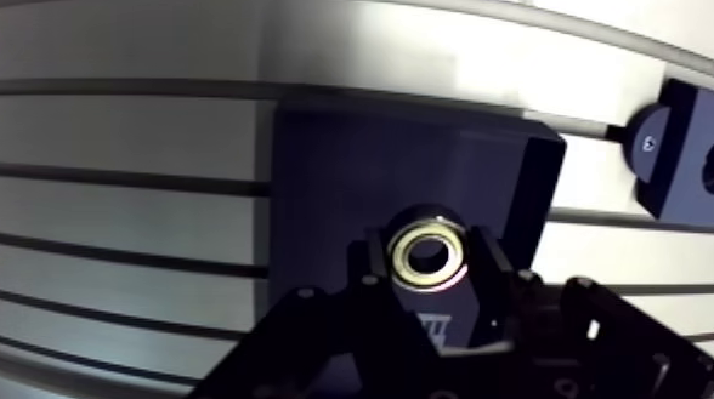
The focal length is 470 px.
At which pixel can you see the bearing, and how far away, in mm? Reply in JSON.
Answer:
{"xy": [431, 255], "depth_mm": 185}

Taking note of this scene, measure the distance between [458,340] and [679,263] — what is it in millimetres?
162

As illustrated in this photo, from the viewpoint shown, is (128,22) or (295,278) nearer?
(128,22)

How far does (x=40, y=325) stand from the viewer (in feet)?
0.882

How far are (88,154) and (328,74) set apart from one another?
5.25 inches

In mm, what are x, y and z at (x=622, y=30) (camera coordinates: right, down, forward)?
(137, -86, 200)

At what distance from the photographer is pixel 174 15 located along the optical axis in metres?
0.188

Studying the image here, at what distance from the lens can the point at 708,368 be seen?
8.6cm

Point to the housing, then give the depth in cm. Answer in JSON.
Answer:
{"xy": [698, 167], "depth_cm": 19.9}

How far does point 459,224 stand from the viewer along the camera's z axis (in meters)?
0.174

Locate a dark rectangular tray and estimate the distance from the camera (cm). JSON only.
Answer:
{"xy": [318, 174], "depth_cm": 21.7}

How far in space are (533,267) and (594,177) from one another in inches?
2.43

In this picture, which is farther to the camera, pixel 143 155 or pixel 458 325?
pixel 458 325

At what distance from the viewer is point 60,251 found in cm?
24.4

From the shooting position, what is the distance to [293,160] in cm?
21.3

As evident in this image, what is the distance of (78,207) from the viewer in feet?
0.753

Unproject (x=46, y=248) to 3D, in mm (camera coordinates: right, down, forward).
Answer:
(-194, 30, 244)

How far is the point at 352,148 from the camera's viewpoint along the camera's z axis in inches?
8.35

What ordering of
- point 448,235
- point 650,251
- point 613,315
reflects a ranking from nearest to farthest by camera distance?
point 613,315, point 448,235, point 650,251

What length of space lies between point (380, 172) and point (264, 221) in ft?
0.215
